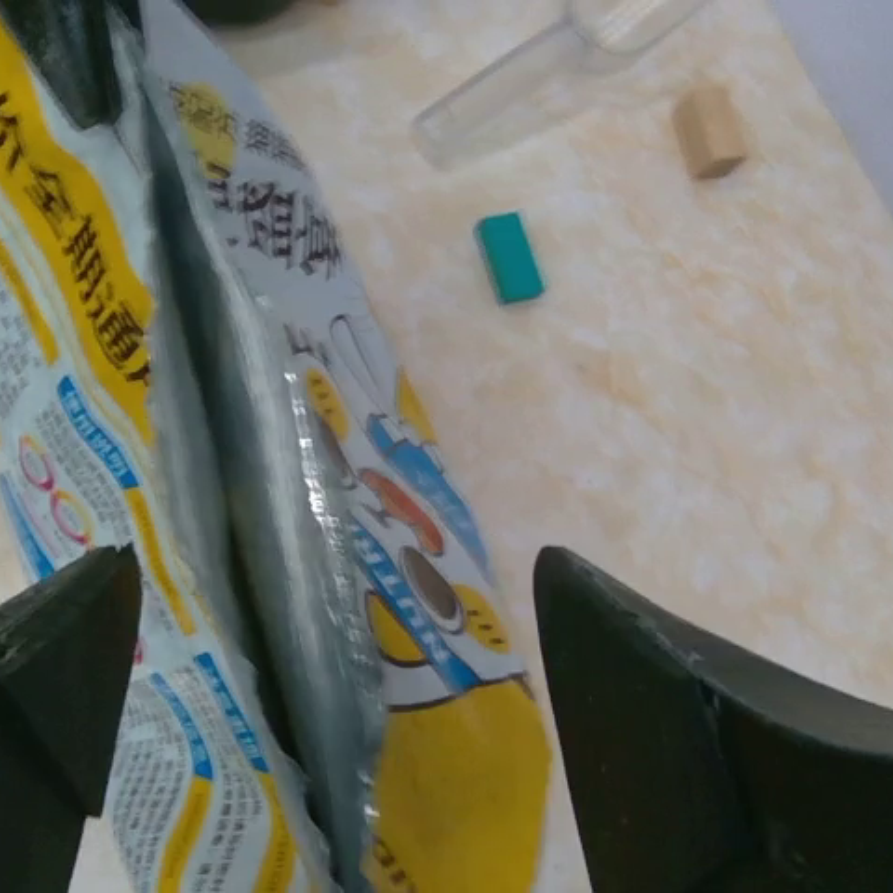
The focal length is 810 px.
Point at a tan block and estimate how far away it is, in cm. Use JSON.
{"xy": [709, 131], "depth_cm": 48.8}
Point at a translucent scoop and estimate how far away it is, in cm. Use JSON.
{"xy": [506, 92], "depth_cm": 49.3}
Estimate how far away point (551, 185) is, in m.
0.48
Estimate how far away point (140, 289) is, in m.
0.16
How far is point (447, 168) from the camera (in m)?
0.47
